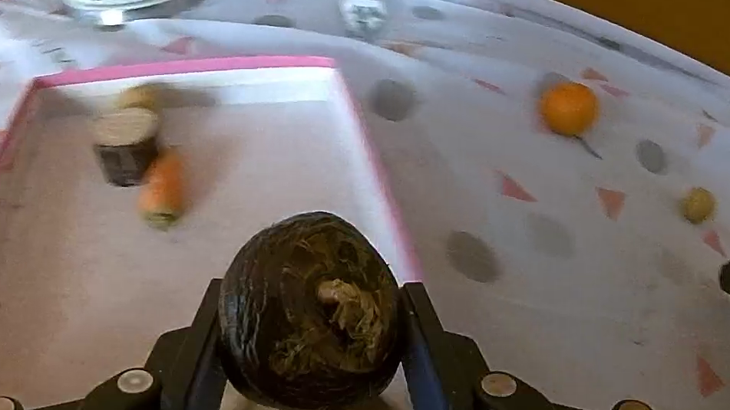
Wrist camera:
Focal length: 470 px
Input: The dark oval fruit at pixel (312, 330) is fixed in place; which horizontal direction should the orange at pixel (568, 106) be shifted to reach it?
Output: left
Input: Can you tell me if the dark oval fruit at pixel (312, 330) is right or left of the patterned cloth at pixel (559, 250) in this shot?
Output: left
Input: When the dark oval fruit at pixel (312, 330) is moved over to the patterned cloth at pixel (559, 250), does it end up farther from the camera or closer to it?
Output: farther
